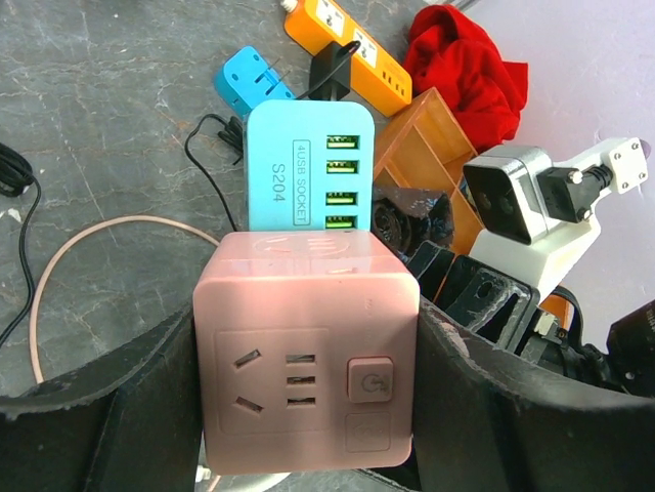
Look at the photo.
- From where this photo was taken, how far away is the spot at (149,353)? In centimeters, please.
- 9.2 centimeters
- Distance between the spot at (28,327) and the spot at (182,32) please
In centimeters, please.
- 24.6 centimeters
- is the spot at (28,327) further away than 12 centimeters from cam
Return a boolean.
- true
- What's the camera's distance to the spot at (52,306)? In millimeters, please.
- 232 millimeters
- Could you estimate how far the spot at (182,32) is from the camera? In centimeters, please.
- 34.3 centimeters
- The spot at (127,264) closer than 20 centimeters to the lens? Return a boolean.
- false
